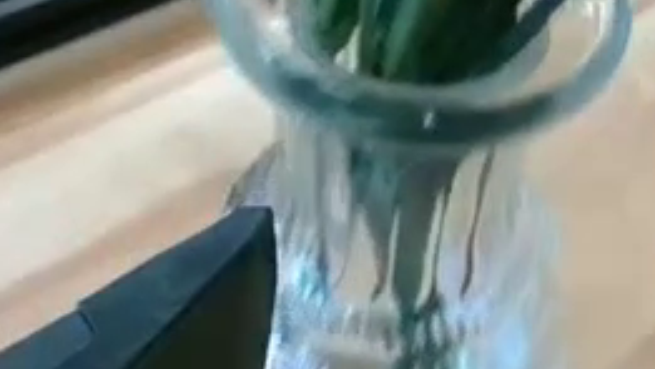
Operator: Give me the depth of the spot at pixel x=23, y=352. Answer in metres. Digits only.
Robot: 0.071
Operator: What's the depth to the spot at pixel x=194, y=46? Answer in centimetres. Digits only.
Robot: 27.9
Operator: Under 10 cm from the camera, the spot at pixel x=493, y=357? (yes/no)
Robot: No.
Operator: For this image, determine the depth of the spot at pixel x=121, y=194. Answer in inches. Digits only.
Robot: 9.6
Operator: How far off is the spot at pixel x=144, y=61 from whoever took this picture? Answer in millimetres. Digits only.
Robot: 275
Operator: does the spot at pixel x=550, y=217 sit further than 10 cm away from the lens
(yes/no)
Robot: Yes.
